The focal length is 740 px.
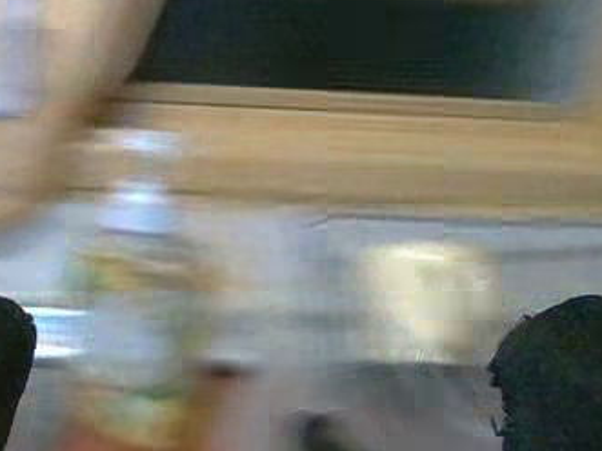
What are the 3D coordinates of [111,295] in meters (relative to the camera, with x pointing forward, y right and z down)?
(0.399, -0.106, 0.039)

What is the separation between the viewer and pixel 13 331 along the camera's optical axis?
0.089 metres

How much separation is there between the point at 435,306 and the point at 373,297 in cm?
3.7

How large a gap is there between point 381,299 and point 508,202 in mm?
174

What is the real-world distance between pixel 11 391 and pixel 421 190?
483mm

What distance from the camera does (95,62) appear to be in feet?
1.559

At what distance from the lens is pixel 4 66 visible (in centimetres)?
45.3

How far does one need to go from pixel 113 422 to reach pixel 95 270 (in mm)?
92

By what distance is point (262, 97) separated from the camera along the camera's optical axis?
0.579 meters

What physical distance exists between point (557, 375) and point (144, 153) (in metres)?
0.330

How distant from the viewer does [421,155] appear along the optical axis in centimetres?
55.7

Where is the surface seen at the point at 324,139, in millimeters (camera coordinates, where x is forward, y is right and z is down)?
(556, 16, -65)

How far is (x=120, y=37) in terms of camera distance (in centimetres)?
48.4

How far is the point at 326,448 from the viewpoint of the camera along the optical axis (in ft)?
1.095

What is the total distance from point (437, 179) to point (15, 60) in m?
0.307

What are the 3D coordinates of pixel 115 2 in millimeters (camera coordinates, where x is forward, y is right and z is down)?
(471, -122, -146)

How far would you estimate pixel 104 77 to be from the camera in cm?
48.9

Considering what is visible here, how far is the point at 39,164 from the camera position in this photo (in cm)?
48.0
